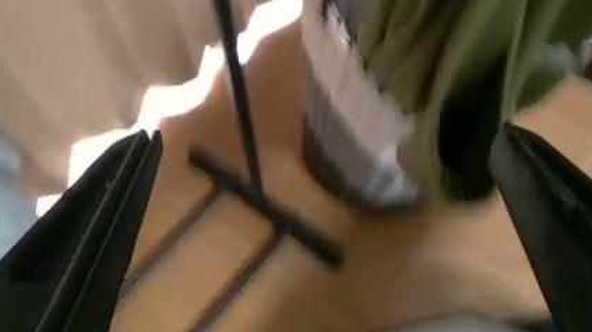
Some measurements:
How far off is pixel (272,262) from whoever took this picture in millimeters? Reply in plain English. The distance from the camera to pixel (272,262) is 848 mm.
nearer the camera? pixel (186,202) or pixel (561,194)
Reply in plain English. When pixel (186,202) and pixel (561,194) are compared by distance to the camera, the closer is pixel (561,194).
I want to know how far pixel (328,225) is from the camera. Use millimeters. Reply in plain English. Judging by eye, pixel (328,225) is 888 mm from the camera.
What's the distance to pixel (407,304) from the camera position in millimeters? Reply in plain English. Seen from the camera, pixel (407,304) lies at a depth of 809 mm.
